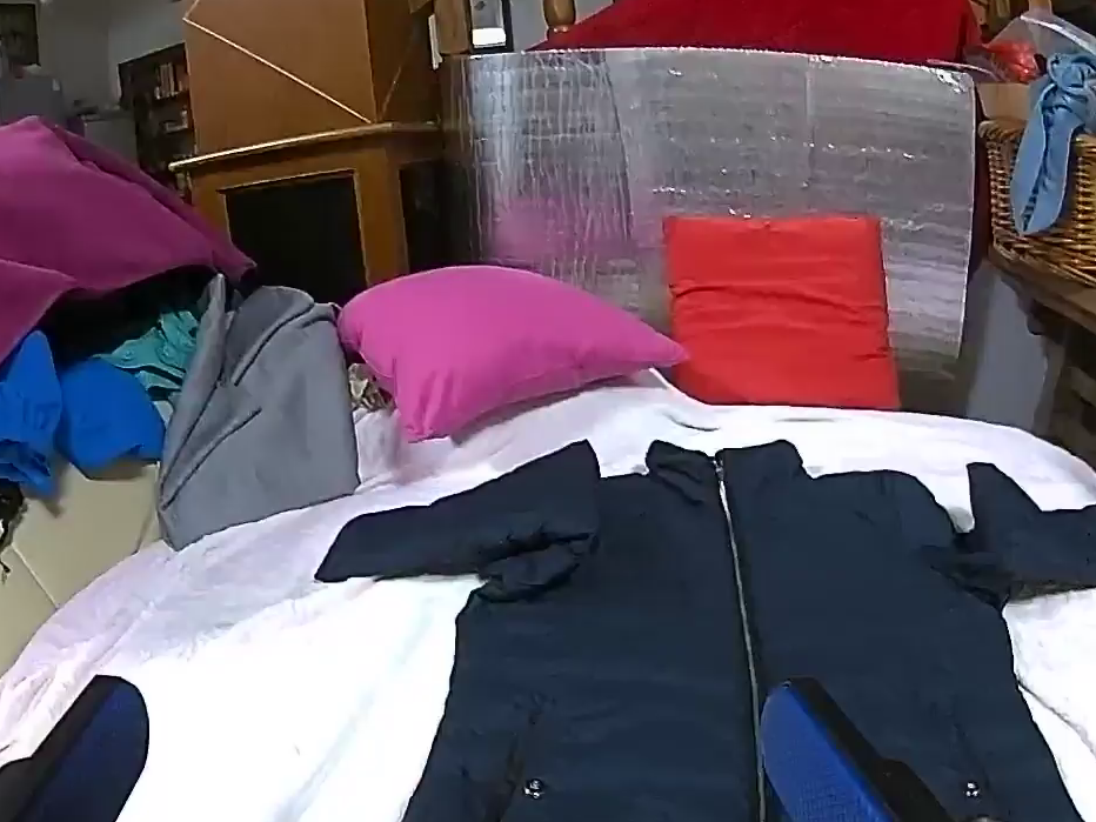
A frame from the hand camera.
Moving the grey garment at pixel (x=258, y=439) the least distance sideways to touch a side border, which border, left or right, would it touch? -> Left.
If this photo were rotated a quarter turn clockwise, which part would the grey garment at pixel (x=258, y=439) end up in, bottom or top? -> Top.
